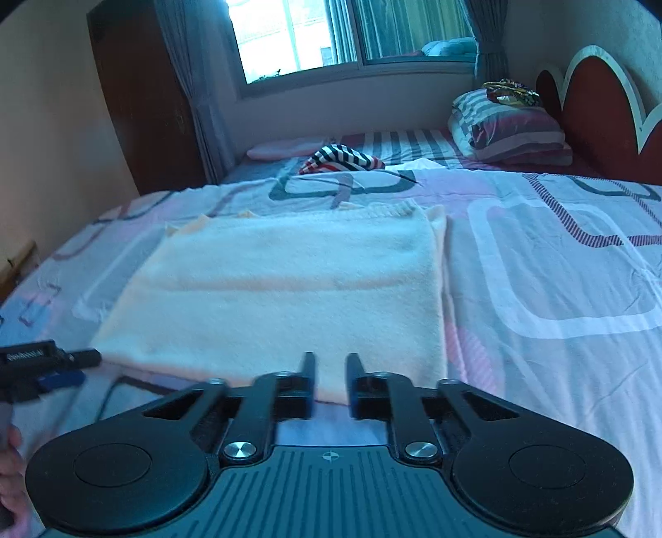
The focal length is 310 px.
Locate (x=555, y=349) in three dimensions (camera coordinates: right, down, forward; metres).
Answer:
(0.183, 0.052, 0.199)

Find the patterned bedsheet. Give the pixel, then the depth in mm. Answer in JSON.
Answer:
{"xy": [558, 289], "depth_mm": 244}

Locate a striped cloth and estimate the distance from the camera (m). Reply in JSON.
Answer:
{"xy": [339, 159], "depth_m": 0.963}

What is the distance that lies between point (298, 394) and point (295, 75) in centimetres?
215.2

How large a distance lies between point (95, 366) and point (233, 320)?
0.175 meters

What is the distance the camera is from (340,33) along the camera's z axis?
156.6 centimetres

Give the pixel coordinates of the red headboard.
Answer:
[599,111]

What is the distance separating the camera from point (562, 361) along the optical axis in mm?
189

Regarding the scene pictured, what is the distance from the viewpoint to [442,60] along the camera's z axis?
1.492 metres

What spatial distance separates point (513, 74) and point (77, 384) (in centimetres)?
228.6

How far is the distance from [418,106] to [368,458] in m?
2.061

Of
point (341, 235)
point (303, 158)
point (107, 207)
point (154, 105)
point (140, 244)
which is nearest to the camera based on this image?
point (341, 235)

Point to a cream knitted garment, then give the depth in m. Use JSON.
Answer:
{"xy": [286, 298], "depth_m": 0.298}

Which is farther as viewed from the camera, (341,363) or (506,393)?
(341,363)

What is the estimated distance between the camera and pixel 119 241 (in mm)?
513

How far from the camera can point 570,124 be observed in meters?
1.075

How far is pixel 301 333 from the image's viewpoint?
25.9 cm

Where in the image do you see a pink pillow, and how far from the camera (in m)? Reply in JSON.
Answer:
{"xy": [281, 149], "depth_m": 1.713}

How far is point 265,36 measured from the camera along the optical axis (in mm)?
1655

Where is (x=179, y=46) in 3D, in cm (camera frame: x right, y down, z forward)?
(-100.3, -158.7, 140.5)

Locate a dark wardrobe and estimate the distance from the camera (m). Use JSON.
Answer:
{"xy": [140, 111], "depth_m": 1.846}

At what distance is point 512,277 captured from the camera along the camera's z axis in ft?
0.884
